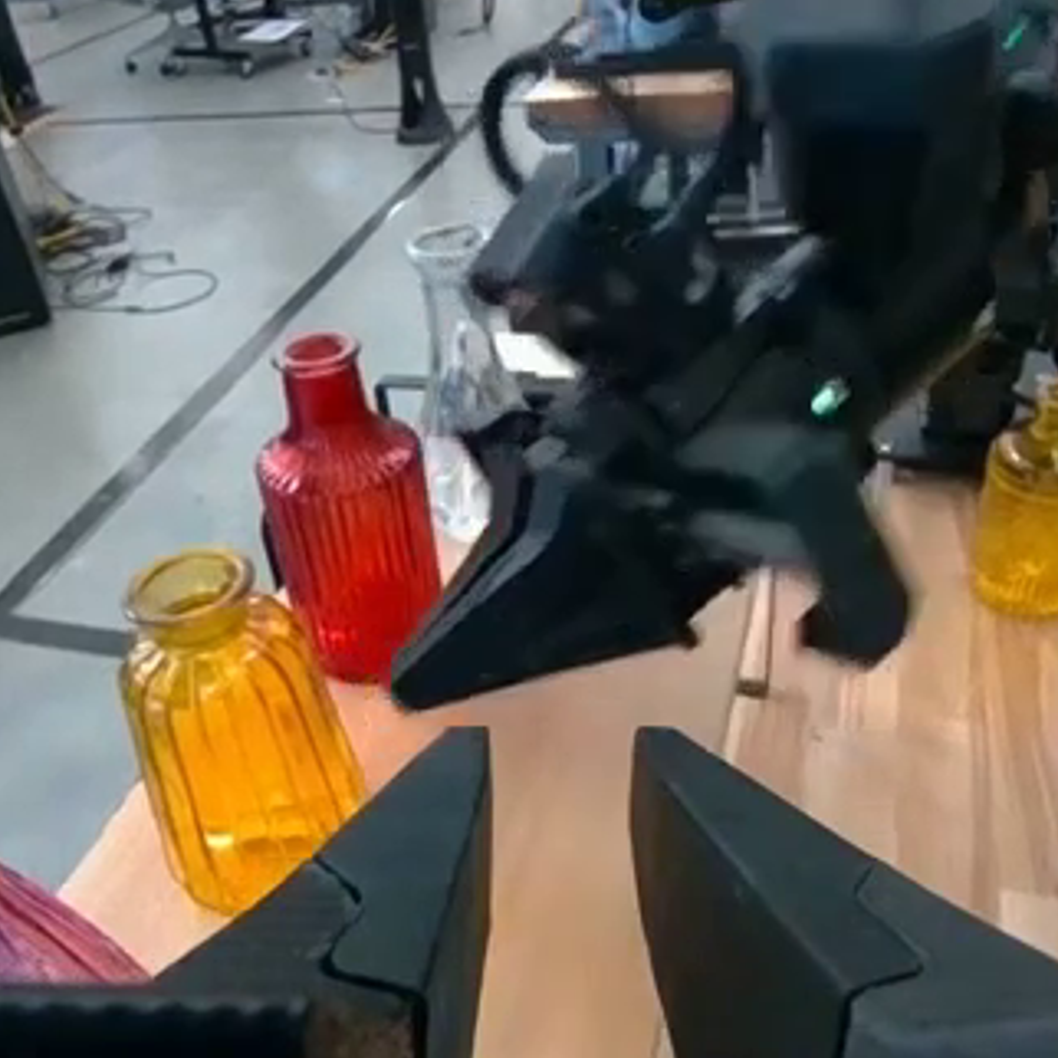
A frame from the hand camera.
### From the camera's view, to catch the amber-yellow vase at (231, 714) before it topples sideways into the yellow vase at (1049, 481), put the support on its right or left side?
Right

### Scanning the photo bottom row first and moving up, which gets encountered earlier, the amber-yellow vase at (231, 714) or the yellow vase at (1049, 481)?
The amber-yellow vase

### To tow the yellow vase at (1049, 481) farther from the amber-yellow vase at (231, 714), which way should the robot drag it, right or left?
Right

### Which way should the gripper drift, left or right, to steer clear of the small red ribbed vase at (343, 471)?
Right

